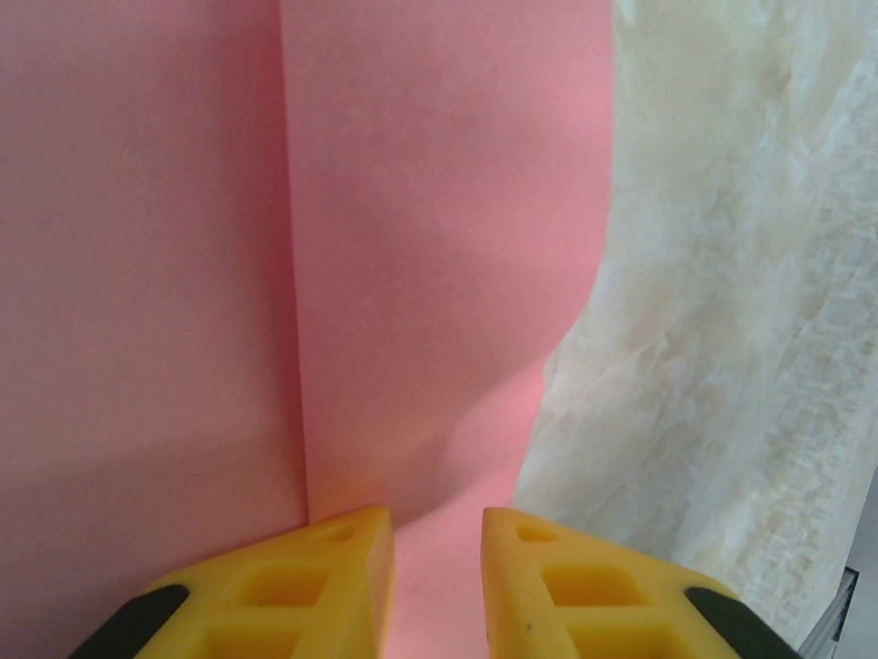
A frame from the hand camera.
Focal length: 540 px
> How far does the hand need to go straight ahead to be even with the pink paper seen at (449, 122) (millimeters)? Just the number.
14
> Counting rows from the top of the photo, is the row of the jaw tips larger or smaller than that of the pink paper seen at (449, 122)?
larger
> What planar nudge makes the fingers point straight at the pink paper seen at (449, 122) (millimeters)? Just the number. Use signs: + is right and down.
2, -65
